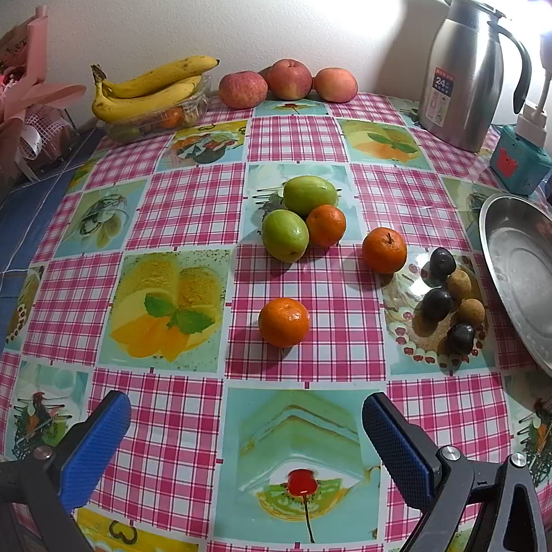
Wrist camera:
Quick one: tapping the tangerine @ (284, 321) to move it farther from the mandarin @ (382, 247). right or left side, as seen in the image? right
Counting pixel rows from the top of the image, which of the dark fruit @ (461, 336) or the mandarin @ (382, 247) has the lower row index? the mandarin
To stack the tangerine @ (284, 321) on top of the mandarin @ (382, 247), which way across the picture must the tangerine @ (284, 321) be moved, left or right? right
